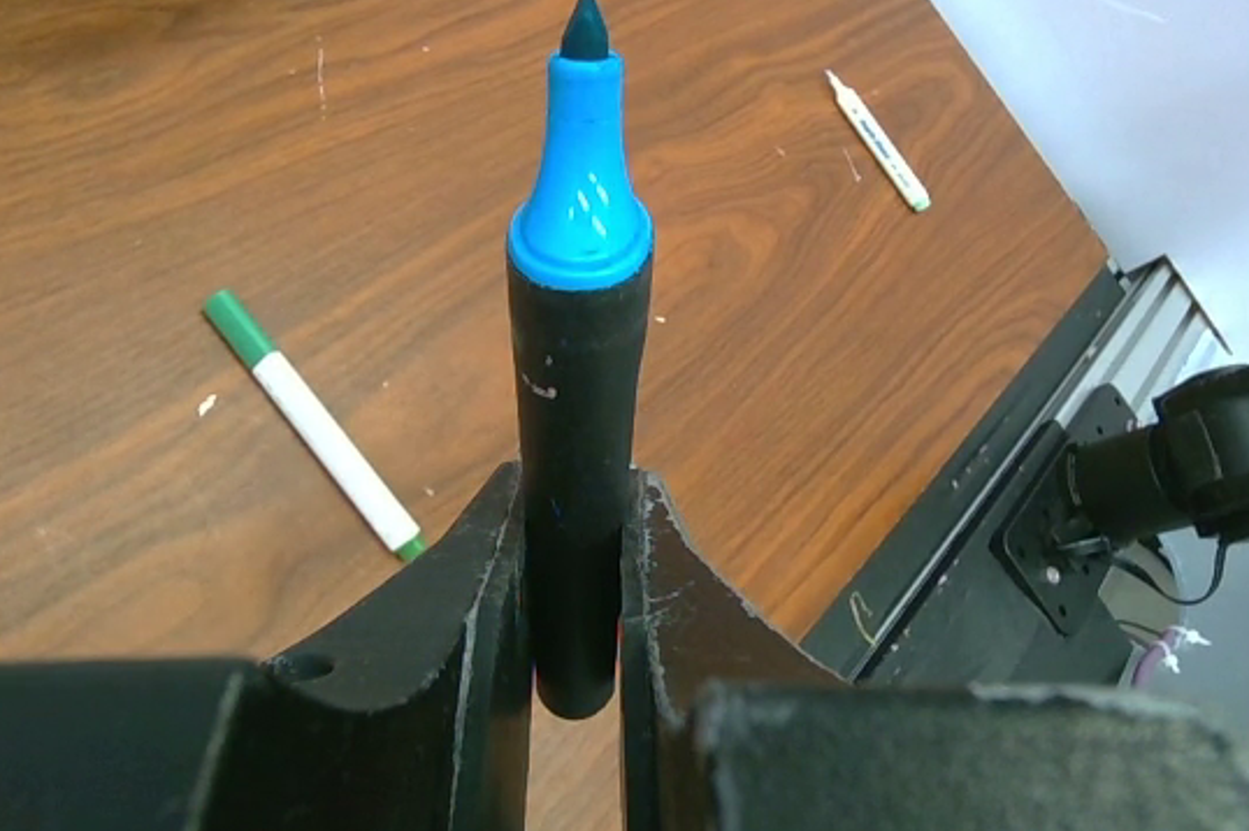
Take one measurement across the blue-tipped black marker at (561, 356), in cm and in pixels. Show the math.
Real size ≈ 1.4 cm
Edges: (514, 356), (639, 356)
Apparent size = 639 - 514 = 125 px
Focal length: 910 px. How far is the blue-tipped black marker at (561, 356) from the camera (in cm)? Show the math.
Depth = focal length * real size / apparent size = 910 * 1.4 / 125 = 10.2 cm
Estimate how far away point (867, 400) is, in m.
0.509
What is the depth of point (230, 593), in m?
0.306
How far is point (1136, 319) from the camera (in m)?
0.700
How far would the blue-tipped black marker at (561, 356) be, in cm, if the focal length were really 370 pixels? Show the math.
Depth = focal length * real size / apparent size = 370 * 1.4 / 125 = 4.1 cm
